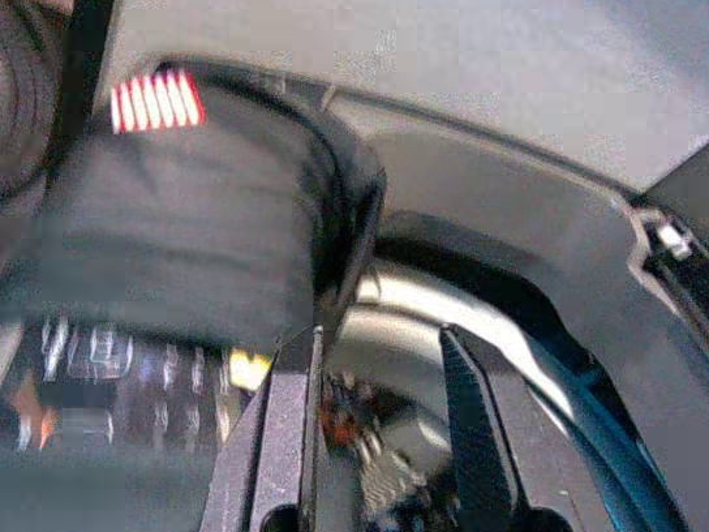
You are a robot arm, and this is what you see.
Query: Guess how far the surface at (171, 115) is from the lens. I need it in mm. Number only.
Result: 236
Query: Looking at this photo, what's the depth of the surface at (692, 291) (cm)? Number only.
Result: 35.6
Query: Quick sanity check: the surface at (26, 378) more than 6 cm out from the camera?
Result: Yes.
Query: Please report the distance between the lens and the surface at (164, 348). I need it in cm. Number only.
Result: 14.8
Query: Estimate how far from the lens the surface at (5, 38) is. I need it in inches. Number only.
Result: 24.2
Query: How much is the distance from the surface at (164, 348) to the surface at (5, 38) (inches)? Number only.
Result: 26.1
